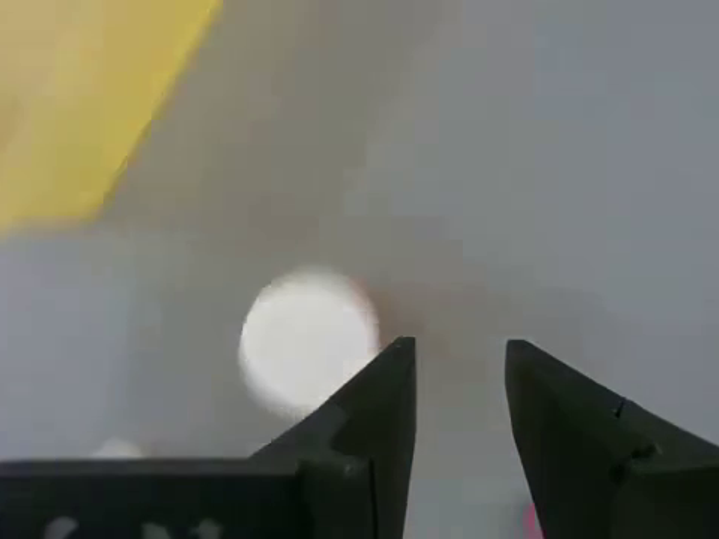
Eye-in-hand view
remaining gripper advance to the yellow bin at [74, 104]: 10.1 centimeters
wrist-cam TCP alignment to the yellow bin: left by 14.5 centimeters, then up by 5.4 centimeters
